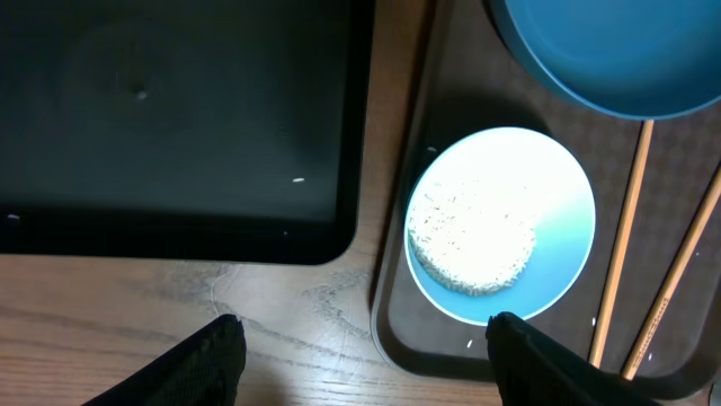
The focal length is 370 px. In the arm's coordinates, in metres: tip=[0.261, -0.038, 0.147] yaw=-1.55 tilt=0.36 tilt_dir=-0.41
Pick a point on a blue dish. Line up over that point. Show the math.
Blue dish: pixel (622, 54)
Where the gripper would land: (326, 224)
Error right in the picture ~ 0.210 m
Error up in the picture ~ 0.120 m
Picture right, in the arm's axes = (cos(yaw), sin(yaw)) = (cos(-1.55), sin(-1.55)) = (0.021, -1.000)
Picture up, in the arm's axes = (-sin(yaw), cos(yaw)) = (1.000, 0.021)
Move = error right * picture right + error up * picture up = 0.210 * (0.021, -1.000) + 0.120 * (1.000, 0.021) = (0.124, -0.207) m
Goal = tip + move = (0.261, -0.038) + (0.124, -0.207) = (0.385, -0.245) m
Length of the move = sqrt(0.124**2 + (-0.207)**2) = 0.241 m
Already lined up (within 0.02 m)? 0.241 >= 0.02, so no
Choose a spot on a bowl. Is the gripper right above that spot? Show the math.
Bowl: pixel (512, 153)
Where the gripper would land: (326, 224)
Error right in the picture ~ 0.115 m
Error up in the picture ~ 0.049 m
Picture right, in the arm's axes = (cos(yaw), sin(yaw)) = (cos(-1.55), sin(-1.55)) = (0.021, -1.000)
Picture up, in the arm's axes = (-sin(yaw), cos(yaw)) = (1.000, 0.021)
Move = error right * picture right + error up * picture up = 0.115 * (0.021, -1.000) + 0.049 * (1.000, 0.021) = (0.051, -0.114) m
Goal = tip + move = (0.261, -0.038) + (0.051, -0.114) = (0.312, -0.152) m
Length of the move = sqrt(0.051**2 + (-0.114)**2) = 0.125 m
Lined up (within 0.02 m)? 0.125 >= 0.02, so no
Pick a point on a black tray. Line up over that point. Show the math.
Black tray: pixel (479, 94)
Where the gripper would land: (326, 224)
Error right in the picture ~ 0.105 m
Error up in the picture ~ 0.089 m
Picture right, in the arm's axes = (cos(yaw), sin(yaw)) = (cos(-1.55), sin(-1.55)) = (0.021, -1.000)
Picture up, in the arm's axes = (-sin(yaw), cos(yaw)) = (1.000, 0.021)
Move = error right * picture right + error up * picture up = 0.105 * (0.021, -1.000) + 0.089 * (1.000, 0.021) = (0.091, -0.103) m
Goal = tip + move = (0.261, -0.038) + (0.091, -0.103) = (0.352, -0.141) m
Length of the move = sqrt(0.091**2 + (-0.103)**2) = 0.137 m
Already lined up (within 0.02 m)? 0.137 >= 0.02, so no
